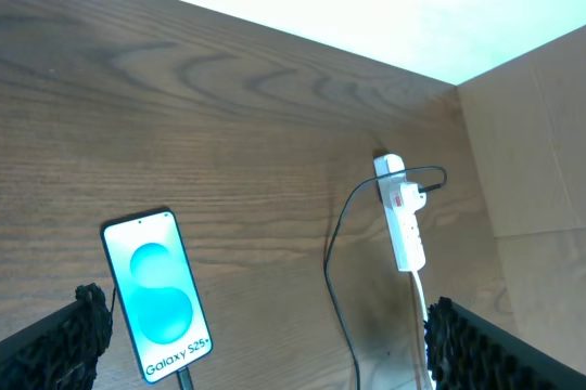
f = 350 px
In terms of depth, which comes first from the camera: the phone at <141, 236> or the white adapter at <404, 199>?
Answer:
The phone is nearer.
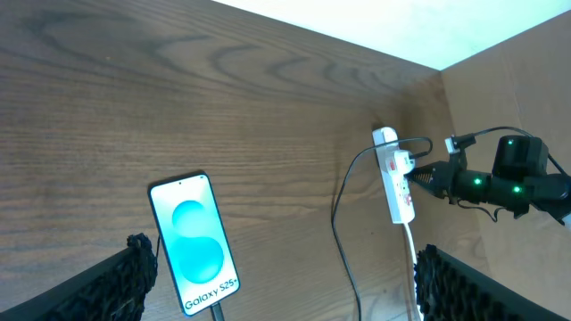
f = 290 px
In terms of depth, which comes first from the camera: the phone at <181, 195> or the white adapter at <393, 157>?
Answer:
The phone is nearer.
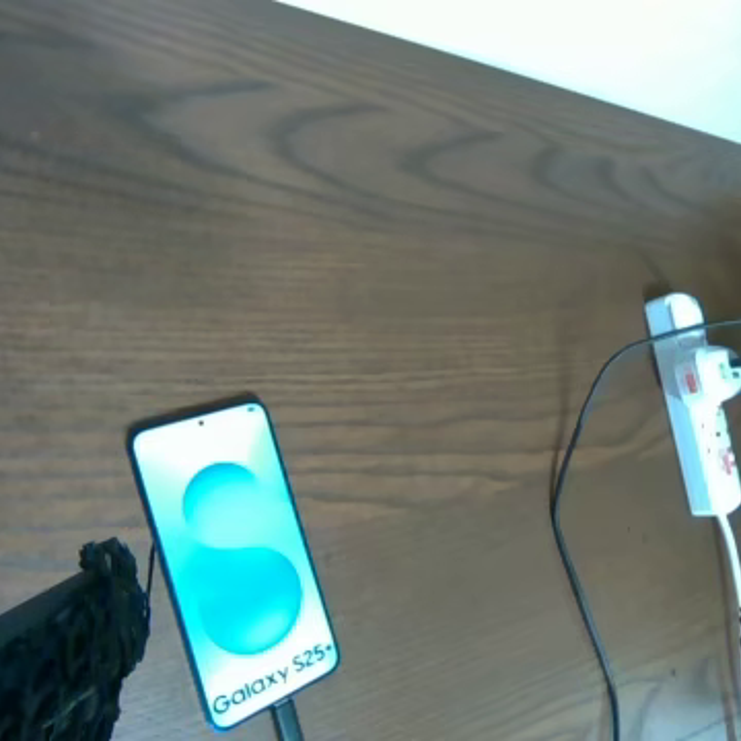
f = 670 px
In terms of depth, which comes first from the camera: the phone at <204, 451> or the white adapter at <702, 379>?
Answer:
The phone is nearer.
